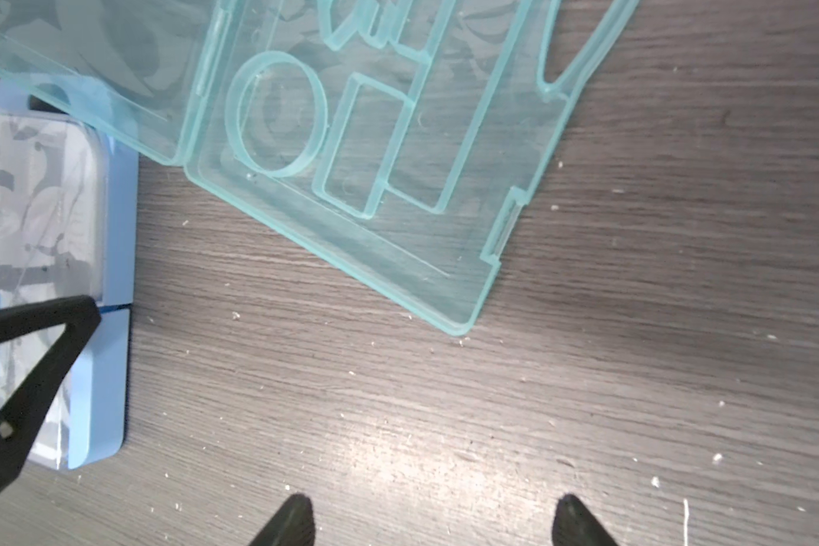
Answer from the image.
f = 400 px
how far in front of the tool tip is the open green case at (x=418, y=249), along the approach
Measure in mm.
92

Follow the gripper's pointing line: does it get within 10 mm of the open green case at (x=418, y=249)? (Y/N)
N

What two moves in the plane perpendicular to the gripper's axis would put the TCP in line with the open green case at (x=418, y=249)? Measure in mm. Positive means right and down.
-13, -27

